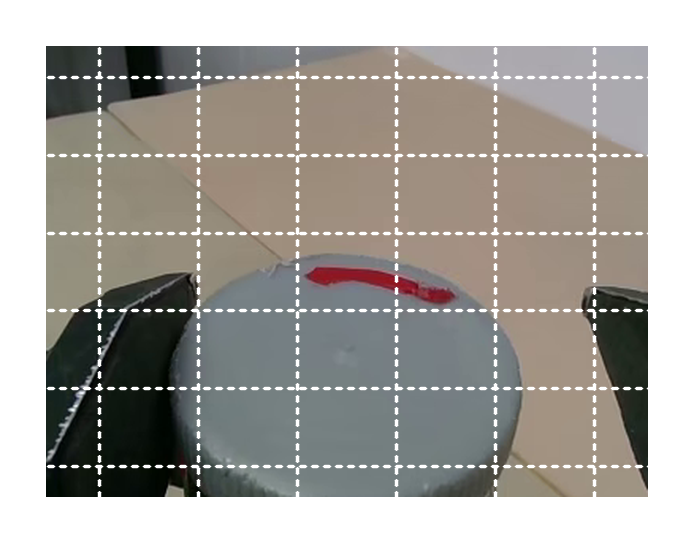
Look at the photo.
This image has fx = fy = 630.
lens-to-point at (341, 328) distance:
0.084 m
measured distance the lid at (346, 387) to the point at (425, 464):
0.014 m
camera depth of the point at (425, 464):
0.070 m
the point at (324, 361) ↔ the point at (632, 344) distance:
0.042 m
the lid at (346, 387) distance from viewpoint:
0.078 m
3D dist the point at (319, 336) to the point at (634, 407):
0.044 m
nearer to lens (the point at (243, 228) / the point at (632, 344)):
The point at (632, 344)
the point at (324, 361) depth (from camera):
0.080 m
